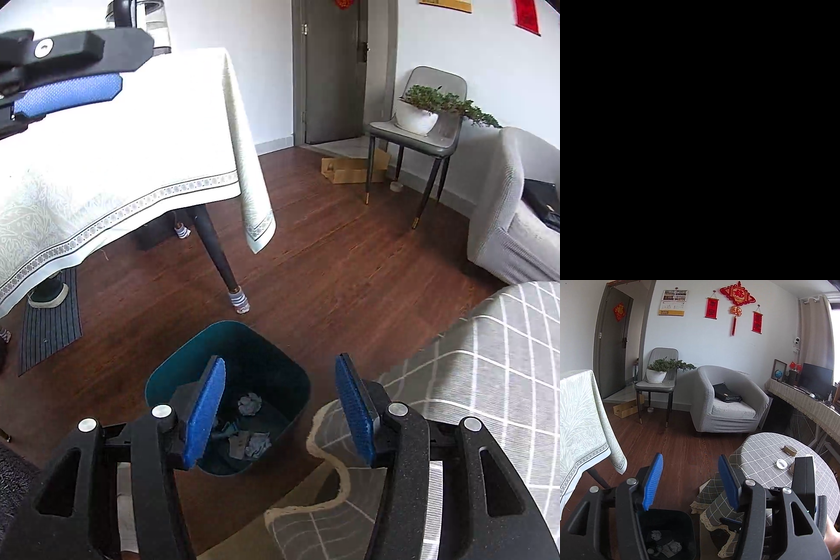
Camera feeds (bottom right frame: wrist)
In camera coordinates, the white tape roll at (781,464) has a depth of 35.5 centimeters.
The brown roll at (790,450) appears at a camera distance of 40.9 centimeters.
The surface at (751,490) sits 7.4 centimeters from the camera.
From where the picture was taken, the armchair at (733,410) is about 117.5 centimeters away.
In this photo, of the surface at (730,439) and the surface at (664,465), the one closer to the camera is the surface at (664,465).
